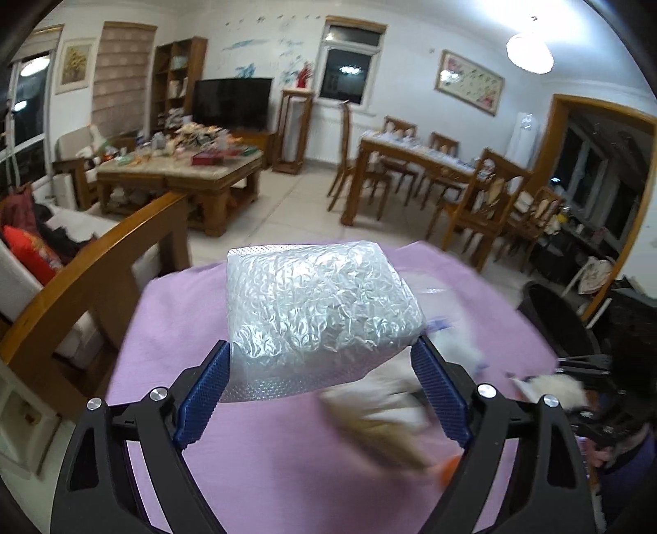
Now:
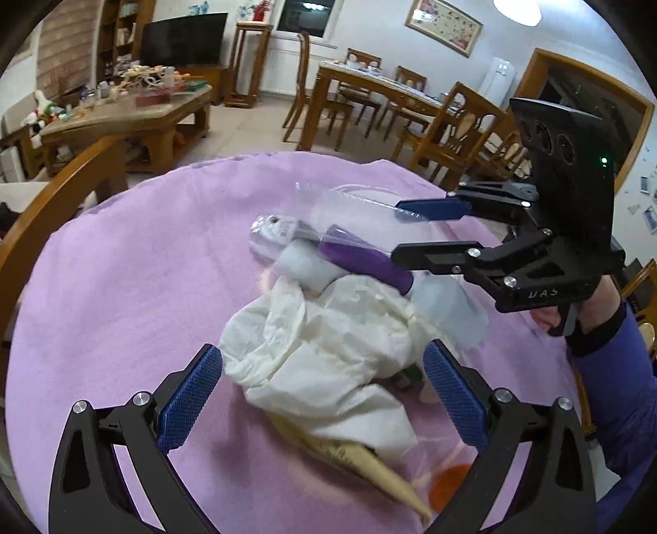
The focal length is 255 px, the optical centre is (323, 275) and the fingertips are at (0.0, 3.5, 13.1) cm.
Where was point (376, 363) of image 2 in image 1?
[406, 380]
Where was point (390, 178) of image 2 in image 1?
[423, 260]
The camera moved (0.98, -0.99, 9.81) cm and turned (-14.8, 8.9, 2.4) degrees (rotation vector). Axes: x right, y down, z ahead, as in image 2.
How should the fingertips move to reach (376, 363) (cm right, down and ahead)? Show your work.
Same point in image 1: (406, 380)
Lens distortion: too large to triangulate
Estimated depth ≈ 11.2 cm
Right of the camera ≈ 2.5 cm
Down from the camera ≈ 4.1 cm
From the fingertips = (right, down, depth) - fingertips = (2.5, 4.1, 11.2) - (0.0, 3.5, 13.1) = (2.5, 0.6, -1.9) cm
If I closed now, would that point be between the fingertips? maybe
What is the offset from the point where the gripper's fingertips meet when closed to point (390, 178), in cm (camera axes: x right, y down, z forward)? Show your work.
Same point in image 1: (423, 260)
Lens distortion: too large to triangulate
Estimated depth ≈ 29.3 cm
Right of the camera ≈ 8.3 cm
Down from the camera ≈ -12.0 cm
From the fingertips = (right, down, depth) - fingertips = (8.3, -12.0, 29.3) - (0.0, 3.5, 13.1) = (8.3, -15.5, 16.2) cm
If I closed now, would that point be between the fingertips? no
